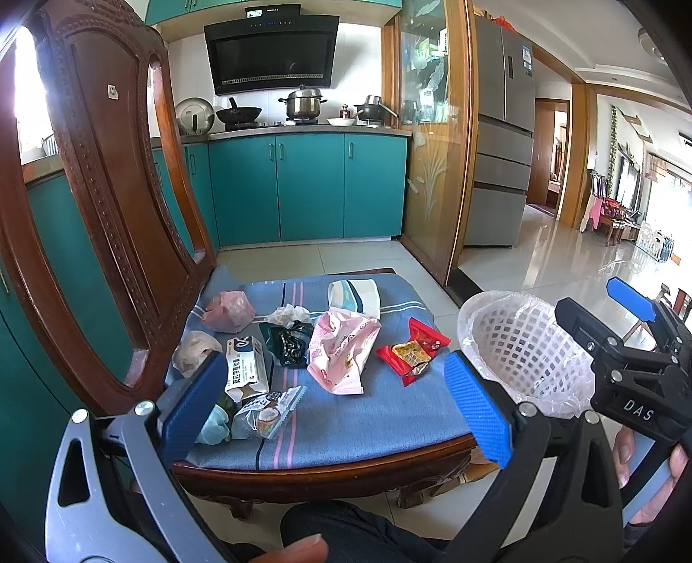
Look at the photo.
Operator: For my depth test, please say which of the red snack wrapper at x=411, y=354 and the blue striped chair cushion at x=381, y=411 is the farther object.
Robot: the red snack wrapper
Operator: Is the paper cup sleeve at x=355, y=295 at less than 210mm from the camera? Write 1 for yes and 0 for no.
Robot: 0
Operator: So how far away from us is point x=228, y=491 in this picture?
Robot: 240mm
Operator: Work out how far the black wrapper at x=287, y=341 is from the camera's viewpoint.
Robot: 350mm
